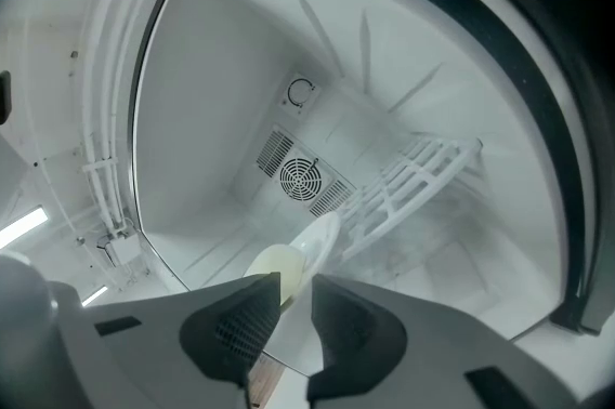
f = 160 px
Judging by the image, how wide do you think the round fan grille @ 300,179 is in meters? Maybe 0.079 m.
